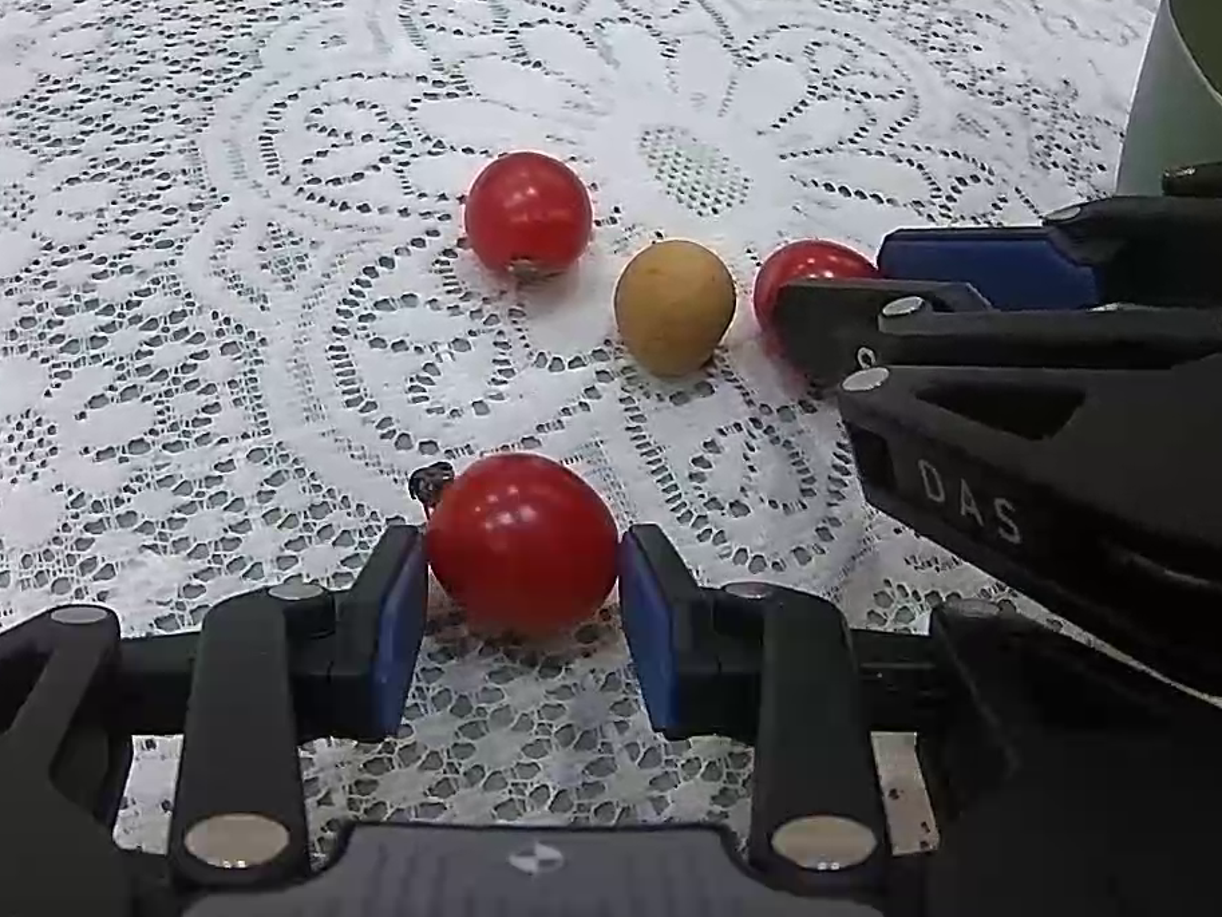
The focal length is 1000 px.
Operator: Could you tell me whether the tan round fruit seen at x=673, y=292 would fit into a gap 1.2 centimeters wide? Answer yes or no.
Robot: no
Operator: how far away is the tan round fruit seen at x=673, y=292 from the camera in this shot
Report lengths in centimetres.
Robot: 20.4 centimeters
